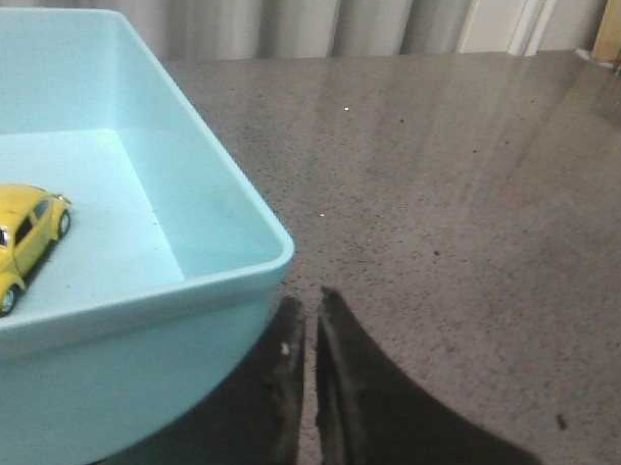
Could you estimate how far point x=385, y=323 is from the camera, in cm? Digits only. 31.3
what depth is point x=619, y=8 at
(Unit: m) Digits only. 0.804
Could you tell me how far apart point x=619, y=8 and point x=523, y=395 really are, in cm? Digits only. 78.3
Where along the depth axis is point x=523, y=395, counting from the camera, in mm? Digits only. 288
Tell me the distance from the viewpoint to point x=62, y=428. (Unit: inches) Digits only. 7.3
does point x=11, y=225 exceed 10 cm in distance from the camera yep
